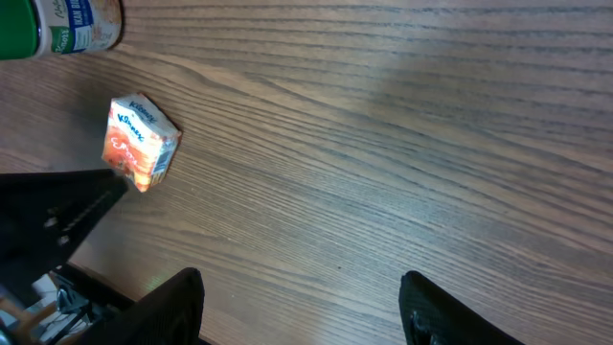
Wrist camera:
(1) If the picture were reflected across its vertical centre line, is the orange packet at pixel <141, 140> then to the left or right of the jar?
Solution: left
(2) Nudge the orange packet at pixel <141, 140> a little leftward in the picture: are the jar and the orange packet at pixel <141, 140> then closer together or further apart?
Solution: closer together
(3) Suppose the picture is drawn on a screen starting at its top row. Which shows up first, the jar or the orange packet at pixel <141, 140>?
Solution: the jar
